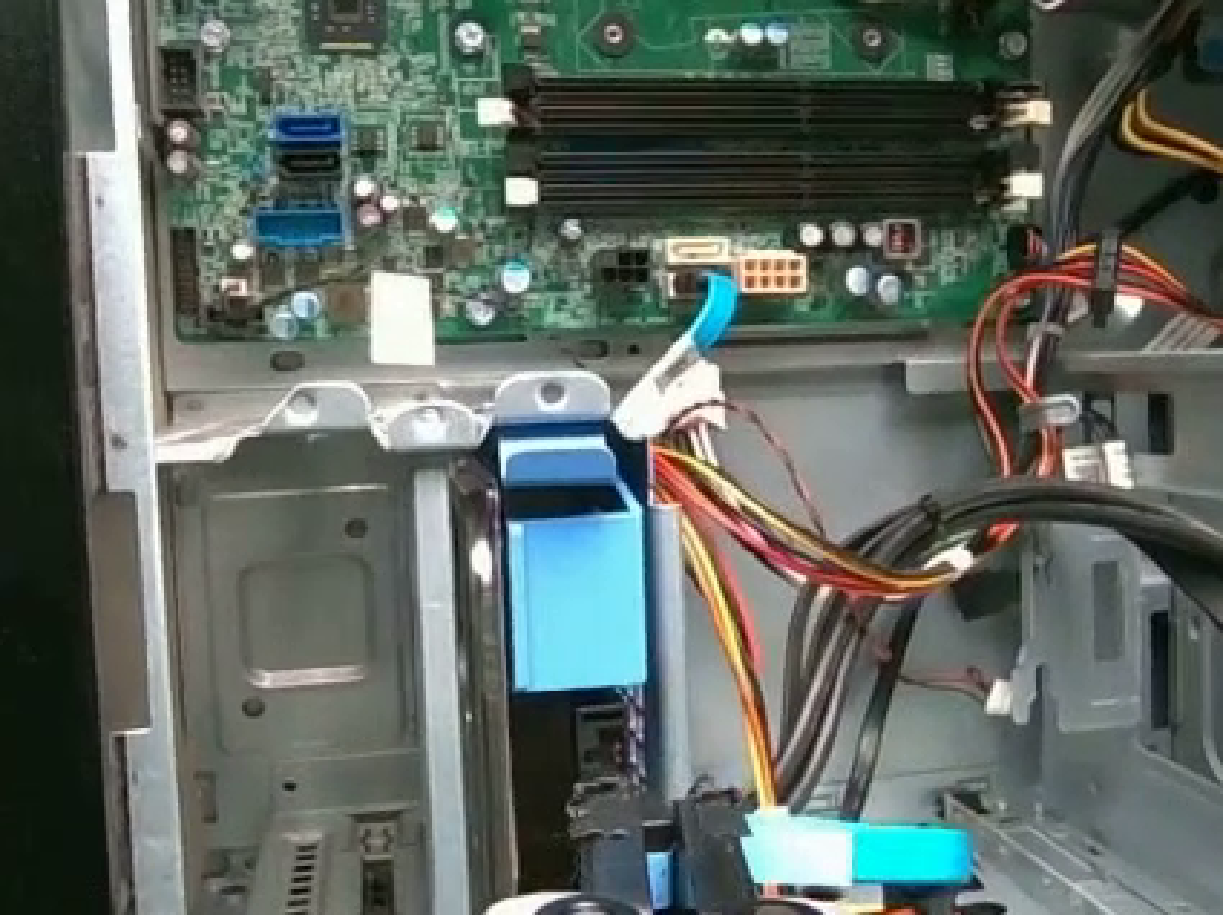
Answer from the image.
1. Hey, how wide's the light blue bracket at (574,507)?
2.1 centimetres
